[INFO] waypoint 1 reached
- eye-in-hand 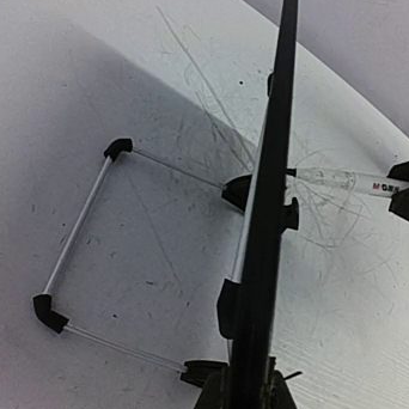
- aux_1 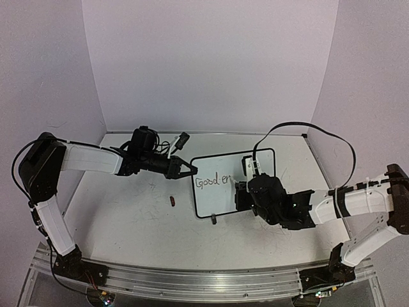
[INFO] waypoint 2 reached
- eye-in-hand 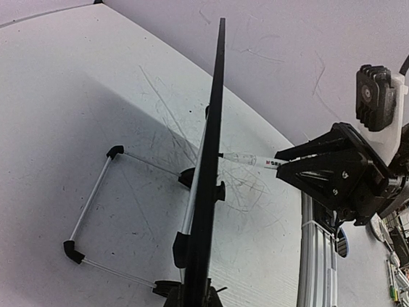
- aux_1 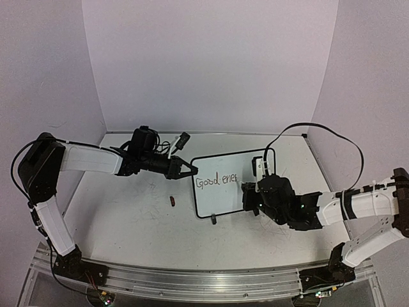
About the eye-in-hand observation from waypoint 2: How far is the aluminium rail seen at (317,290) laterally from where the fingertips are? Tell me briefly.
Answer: It comes to 21.3 cm right.
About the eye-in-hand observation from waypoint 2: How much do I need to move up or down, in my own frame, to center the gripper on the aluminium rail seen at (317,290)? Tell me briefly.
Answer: I'd say 25.7 cm down.
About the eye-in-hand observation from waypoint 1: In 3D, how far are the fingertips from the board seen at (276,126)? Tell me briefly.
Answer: Looks like 6.4 cm.
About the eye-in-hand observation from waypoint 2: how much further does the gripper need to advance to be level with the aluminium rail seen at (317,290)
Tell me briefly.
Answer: 17.2 cm forward.
